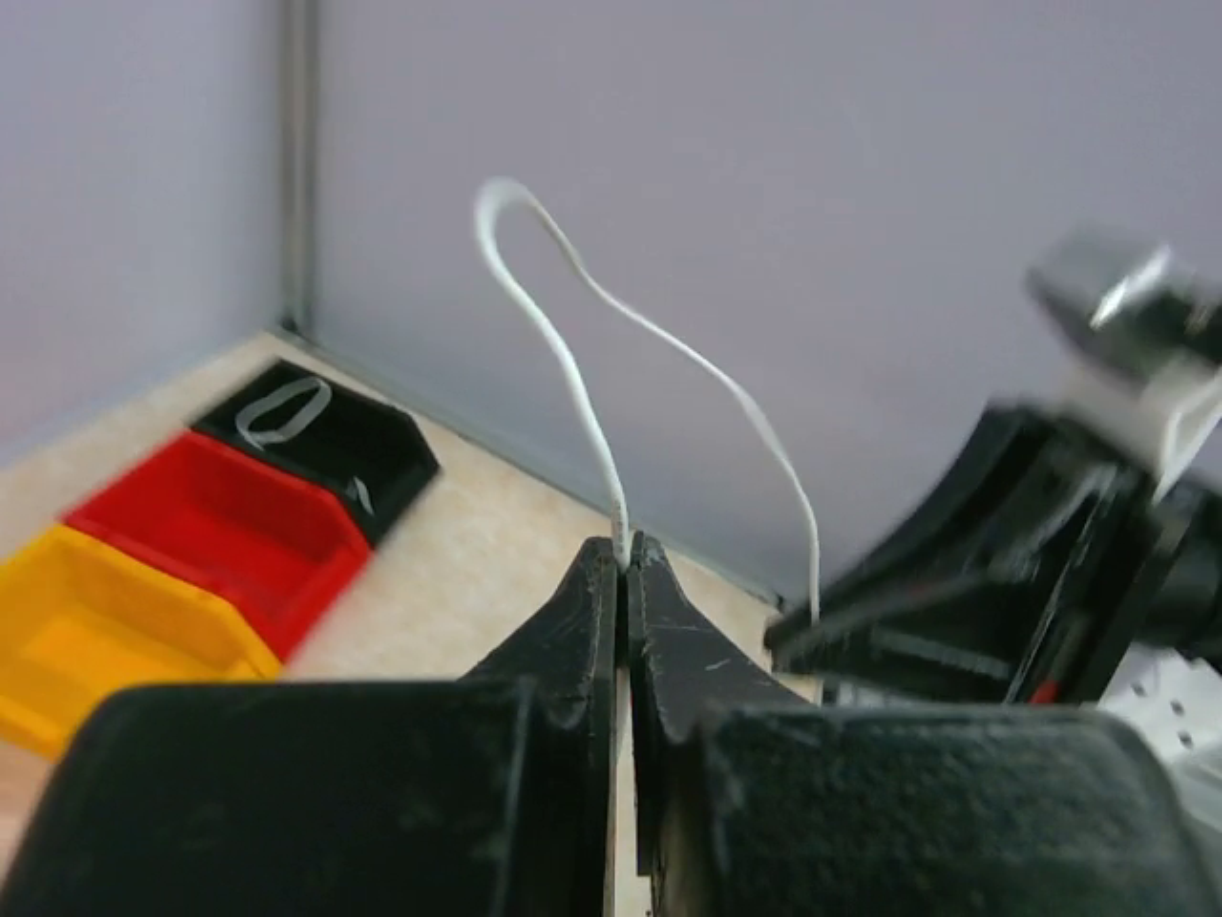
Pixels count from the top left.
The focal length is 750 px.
depth from camera for the yellow bin at pixel (x=96, y=621)
A rough figure will do. Tell me briefly. Answer: Approximately 55 cm.
How long is the red plastic bin at pixel (x=205, y=514) please? A rough figure will do. Tell me briefly. Answer: About 18 cm, I think.
How far is the yellow bin at pixel (x=96, y=621) located from the red plastic bin at pixel (x=205, y=514)? A rough figure will do. Tell me briefly. Answer: Roughly 12 cm in a straight line.
what depth is the red plastic bin at pixel (x=205, y=514) at
A rough figure will do. Tell me briefly. Answer: Maybe 64 cm.
